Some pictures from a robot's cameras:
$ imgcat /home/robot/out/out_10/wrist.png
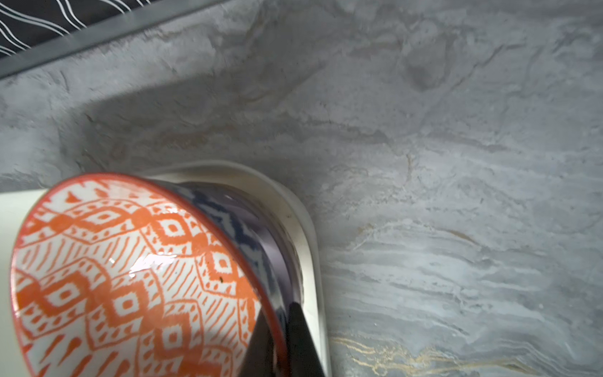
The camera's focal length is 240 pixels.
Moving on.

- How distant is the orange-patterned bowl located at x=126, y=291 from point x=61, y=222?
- Around 1.8 inches.
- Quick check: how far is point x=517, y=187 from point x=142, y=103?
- Around 11.4 inches.
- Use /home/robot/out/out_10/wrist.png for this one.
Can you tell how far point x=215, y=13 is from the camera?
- Around 7.5 inches.
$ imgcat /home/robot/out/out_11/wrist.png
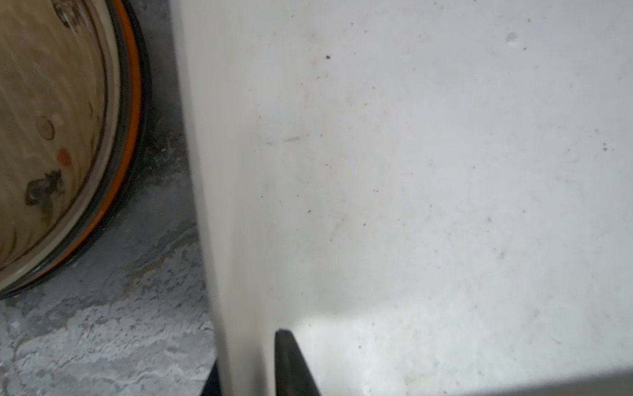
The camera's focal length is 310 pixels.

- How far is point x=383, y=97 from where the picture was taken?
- Around 5.4 inches.
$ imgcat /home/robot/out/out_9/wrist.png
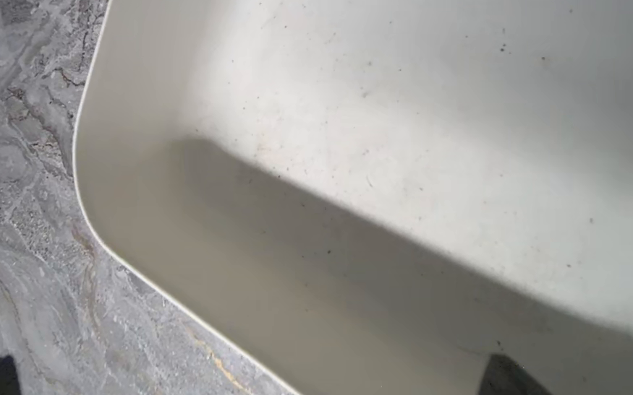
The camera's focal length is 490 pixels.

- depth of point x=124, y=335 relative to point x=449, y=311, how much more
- Around 3.4 inches.
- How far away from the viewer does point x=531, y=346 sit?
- Around 8.4 inches.
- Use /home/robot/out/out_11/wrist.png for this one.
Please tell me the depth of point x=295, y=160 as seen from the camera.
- Around 5.2 inches.
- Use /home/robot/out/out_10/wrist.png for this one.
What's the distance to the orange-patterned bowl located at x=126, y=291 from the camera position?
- Around 4.8 inches.
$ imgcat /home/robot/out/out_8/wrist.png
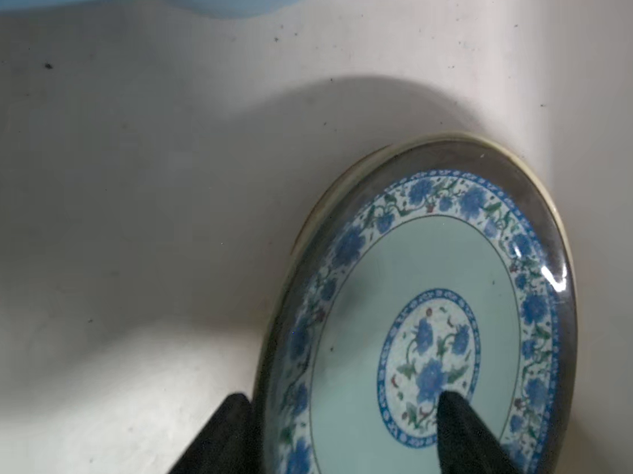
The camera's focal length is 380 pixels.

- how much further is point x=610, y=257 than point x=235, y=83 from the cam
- Around 1.4 inches.
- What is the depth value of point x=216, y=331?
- Around 5.4 inches.
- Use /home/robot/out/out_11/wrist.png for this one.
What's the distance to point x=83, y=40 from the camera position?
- Around 3.8 inches.
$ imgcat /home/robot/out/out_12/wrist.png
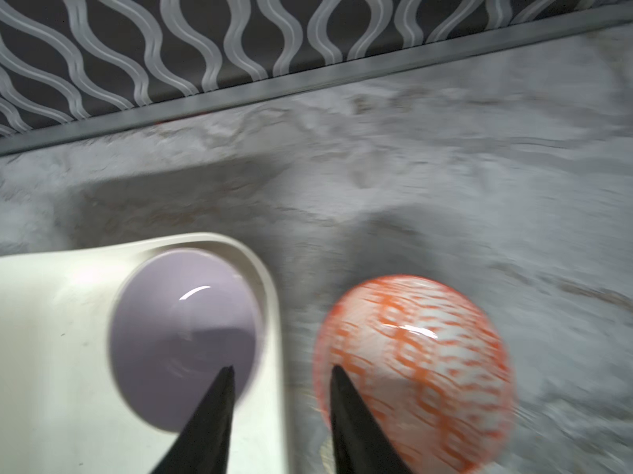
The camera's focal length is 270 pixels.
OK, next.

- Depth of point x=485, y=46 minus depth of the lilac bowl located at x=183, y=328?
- Around 3.1 inches.
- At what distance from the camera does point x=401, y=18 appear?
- Around 10.2 inches.
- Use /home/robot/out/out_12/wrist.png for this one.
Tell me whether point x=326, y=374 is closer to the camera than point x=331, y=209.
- Yep.
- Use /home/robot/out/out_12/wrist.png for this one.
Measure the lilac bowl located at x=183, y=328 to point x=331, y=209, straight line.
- Around 6.2 inches.
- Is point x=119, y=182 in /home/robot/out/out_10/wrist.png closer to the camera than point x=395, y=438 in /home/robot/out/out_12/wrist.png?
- Yep.
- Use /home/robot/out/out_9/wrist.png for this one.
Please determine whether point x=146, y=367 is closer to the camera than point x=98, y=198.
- Nope.
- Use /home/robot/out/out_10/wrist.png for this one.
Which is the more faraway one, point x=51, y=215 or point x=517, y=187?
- Point x=517, y=187.
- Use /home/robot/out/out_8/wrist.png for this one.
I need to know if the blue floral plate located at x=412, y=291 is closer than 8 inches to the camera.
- Yep.
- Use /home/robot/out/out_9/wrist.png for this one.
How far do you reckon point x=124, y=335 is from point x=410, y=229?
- Around 7.7 inches.
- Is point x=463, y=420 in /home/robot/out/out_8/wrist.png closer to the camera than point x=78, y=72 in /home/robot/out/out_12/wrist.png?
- Yep.
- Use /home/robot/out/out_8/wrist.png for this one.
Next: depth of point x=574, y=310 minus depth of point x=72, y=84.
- Around 2.3 inches.
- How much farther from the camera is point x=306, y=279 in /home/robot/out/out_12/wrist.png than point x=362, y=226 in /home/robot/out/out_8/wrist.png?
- 4.9 inches.
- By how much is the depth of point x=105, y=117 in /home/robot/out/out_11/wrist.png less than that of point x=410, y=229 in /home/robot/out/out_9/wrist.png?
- 5.2 inches.
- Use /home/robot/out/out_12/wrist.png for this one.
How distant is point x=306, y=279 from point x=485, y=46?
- Around 10.8 inches.
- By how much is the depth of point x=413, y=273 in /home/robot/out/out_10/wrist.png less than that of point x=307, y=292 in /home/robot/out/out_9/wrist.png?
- 2.5 inches.
